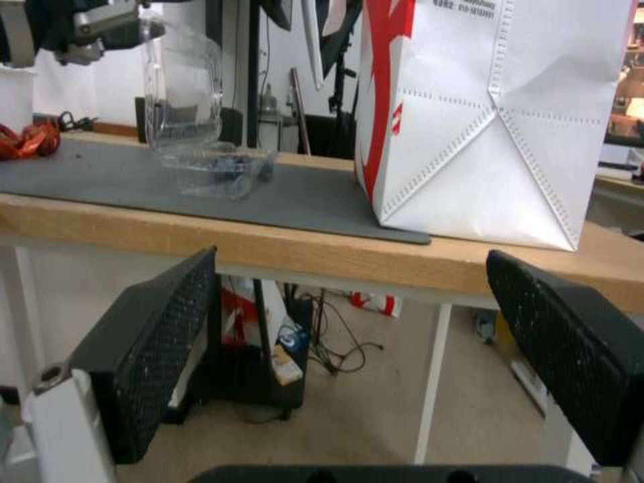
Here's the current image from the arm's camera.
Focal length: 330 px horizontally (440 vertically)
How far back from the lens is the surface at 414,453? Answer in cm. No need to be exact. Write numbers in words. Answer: one hundred eleven centimetres
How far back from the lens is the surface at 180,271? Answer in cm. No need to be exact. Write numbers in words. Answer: ten centimetres
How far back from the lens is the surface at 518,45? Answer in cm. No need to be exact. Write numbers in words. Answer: twenty-nine centimetres
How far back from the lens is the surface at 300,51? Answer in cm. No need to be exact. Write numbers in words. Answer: two hundred eighty-one centimetres
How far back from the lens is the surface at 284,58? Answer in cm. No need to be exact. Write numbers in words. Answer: two hundred eighty-two centimetres
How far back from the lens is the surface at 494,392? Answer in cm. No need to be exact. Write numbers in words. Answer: one hundred fifty-seven centimetres
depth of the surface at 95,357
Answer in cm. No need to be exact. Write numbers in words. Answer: seven centimetres
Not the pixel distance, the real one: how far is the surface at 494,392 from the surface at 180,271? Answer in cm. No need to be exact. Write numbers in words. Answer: one hundred eighty centimetres
